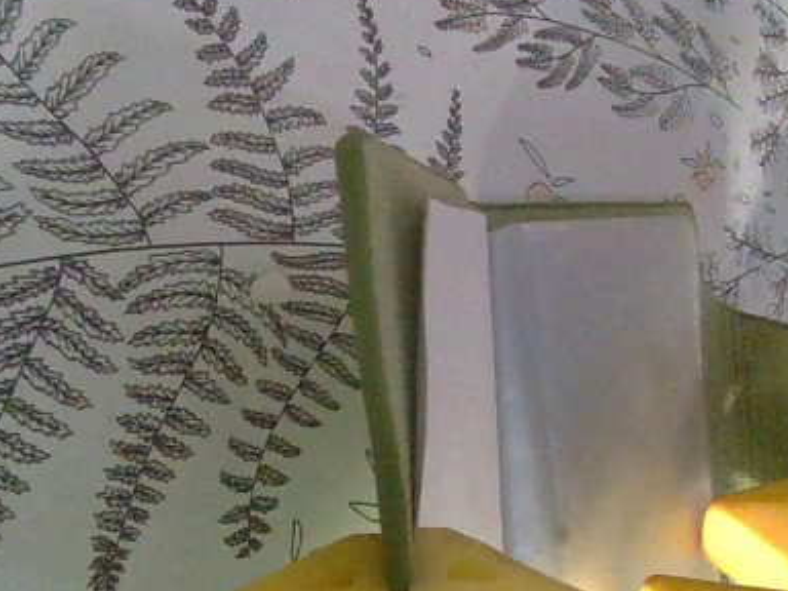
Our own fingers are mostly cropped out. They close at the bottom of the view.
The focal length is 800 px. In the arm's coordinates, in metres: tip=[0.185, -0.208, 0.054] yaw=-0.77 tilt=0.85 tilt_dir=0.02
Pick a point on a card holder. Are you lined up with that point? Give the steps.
Card holder: pixel (587, 374)
Going straight down, the gripper lands at: (242, 526)
Gap right in the image ≈ 0.072 m
Gap up in the image ≈ 0.022 m
Image right, in the arm's axes = (cos(yaw), sin(yaw)) = (cos(-0.77), sin(-0.77)) = (0.718, -0.696)
Image up, in the arm's axes = (-sin(yaw), cos(yaw)) = (0.696, 0.718)
Move = gap right × image right + gap up × image up = 0.072 × (0.718, -0.696) + 0.022 × (0.696, 0.718) = (0.067, -0.034) m
Goal = tip + move = (0.185, -0.208) + (0.067, -0.034) = (0.252, -0.242) m
Length of the move = √(0.067² + (-0.034)²) = 0.075 m
Lined up (within 0.02 m)? 0.075 ≥ 0.02, so no
